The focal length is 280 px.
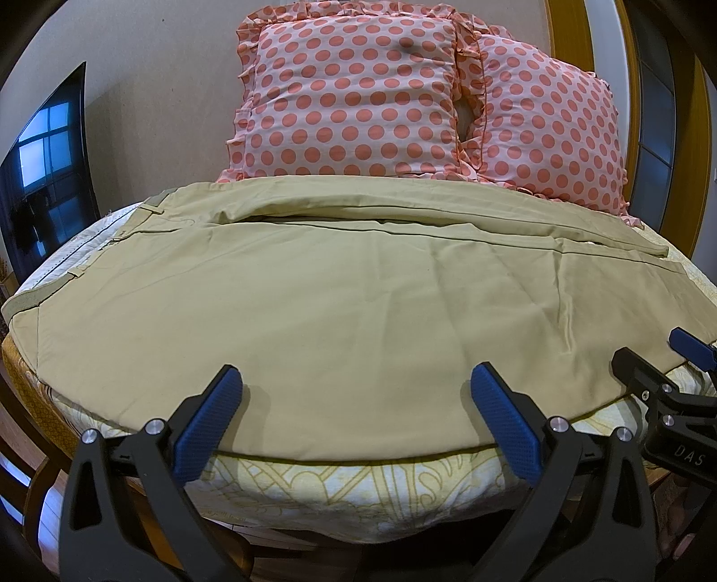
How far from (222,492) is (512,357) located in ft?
0.480

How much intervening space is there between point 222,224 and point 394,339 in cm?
23.0

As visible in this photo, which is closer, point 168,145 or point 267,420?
point 267,420

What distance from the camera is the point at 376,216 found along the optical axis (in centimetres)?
26.9

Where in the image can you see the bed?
(341, 484)

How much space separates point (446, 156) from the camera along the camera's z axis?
44.4cm

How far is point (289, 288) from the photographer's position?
0.574 feet

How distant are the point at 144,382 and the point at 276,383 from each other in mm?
74

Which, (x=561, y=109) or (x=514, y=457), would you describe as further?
(x=561, y=109)

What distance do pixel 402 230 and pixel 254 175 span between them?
382 mm

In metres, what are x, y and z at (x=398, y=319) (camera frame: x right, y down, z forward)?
(0.022, 0.014, 0.147)

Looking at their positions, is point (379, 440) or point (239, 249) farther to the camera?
point (239, 249)

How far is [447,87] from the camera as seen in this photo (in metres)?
0.407

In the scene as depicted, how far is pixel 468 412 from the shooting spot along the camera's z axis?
10.0 centimetres

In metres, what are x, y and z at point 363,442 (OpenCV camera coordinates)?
(0.002, 0.056, 0.093)

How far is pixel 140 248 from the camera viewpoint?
0.231 meters

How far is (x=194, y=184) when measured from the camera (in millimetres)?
411

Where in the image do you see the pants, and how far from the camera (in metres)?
(314,291), 0.171 metres

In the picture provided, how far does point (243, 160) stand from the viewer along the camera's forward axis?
486 millimetres
